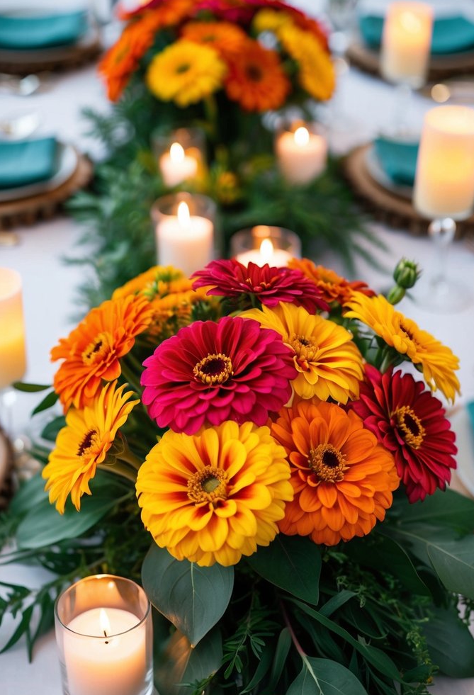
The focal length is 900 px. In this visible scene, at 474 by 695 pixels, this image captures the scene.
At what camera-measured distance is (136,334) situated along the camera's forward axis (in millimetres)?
669

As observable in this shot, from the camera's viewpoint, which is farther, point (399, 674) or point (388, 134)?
point (388, 134)

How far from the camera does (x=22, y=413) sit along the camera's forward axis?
1009 millimetres

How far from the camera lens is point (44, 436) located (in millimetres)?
811

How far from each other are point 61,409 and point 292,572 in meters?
0.45

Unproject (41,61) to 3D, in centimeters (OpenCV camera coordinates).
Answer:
(-41, -59, 185)

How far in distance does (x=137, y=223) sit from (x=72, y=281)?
121 mm

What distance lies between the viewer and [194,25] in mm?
1413

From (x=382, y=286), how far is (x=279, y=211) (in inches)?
7.1

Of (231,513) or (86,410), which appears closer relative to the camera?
(231,513)

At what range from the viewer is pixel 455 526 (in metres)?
0.71

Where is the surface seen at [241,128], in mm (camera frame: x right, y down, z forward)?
(7, -361, 1475)

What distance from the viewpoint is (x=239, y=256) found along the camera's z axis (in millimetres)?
1112

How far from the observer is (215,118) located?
4.77ft

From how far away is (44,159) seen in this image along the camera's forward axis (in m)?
1.42

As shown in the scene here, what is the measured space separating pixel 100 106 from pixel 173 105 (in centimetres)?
32

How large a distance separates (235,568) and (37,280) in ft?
2.23

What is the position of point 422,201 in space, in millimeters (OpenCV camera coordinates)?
(253, -199, 1223)

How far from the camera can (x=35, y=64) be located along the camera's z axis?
72.8 inches

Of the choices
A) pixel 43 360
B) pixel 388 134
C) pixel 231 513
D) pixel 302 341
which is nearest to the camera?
pixel 231 513

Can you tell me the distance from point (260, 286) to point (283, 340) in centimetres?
5

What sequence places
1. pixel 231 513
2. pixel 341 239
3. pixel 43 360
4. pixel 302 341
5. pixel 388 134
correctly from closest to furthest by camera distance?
pixel 231 513 < pixel 302 341 < pixel 43 360 < pixel 341 239 < pixel 388 134

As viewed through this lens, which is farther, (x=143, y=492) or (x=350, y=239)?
(x=350, y=239)
